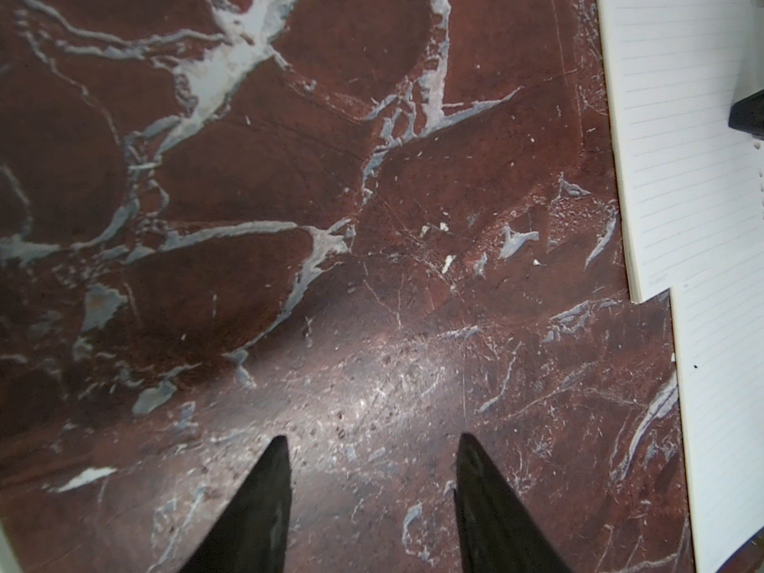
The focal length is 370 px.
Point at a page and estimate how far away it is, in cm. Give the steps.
Location: (733, 305)
Endpoints: (730, 265), (751, 535)
Size in pixels = √((751 − 730)² + (535 − 265)²) = 271 px
Physical size ≈ 19.3 cm
Distance = focal length × physical size ÷ size in pixels = 370 × 19.3 ÷ 271 = 26.4 cm
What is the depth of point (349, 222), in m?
0.144
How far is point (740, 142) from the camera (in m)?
0.246
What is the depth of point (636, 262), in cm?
21.0
